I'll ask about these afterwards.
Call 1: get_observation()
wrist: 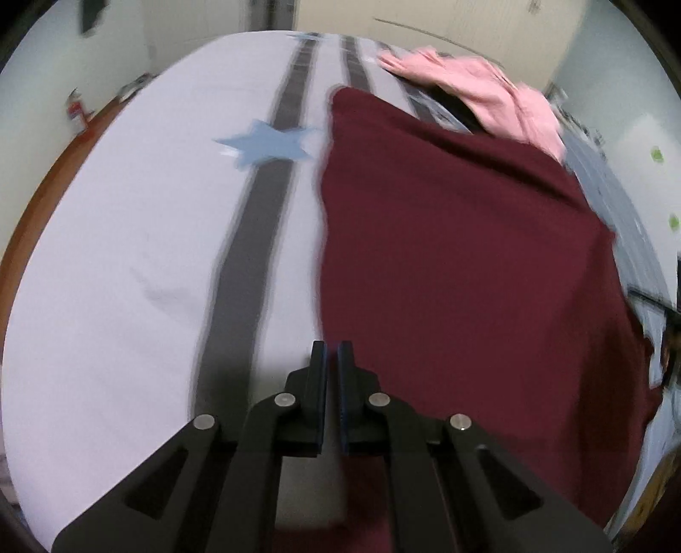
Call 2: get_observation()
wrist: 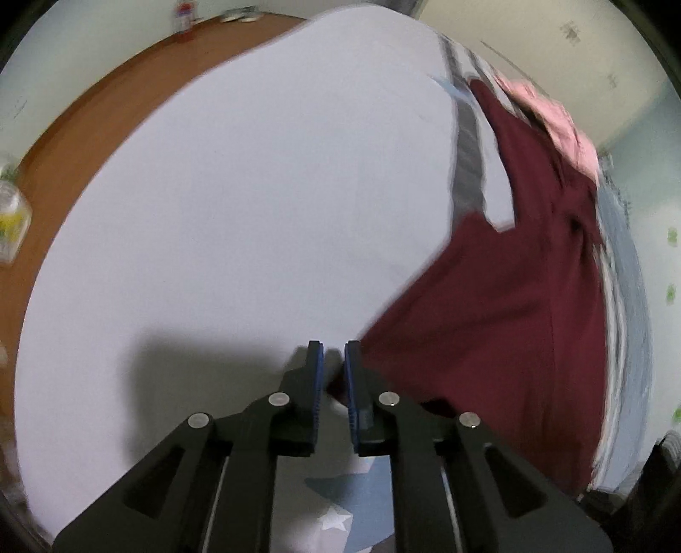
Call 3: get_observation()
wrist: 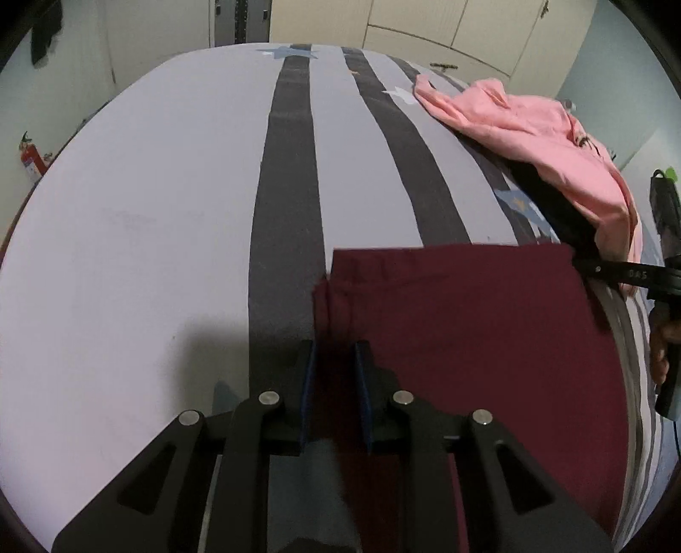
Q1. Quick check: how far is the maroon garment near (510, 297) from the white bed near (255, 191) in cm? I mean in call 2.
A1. 21.9 cm

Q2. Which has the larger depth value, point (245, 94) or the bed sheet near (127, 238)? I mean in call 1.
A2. point (245, 94)

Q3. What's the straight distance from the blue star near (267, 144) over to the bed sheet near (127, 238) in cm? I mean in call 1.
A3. 17.4 cm

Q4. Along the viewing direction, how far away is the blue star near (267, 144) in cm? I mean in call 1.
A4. 25.1 cm

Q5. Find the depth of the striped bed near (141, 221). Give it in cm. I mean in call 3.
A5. 13.1 cm

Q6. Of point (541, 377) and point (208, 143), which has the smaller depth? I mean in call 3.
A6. point (541, 377)

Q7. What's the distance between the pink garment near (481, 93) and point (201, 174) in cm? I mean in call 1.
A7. 44.7 cm

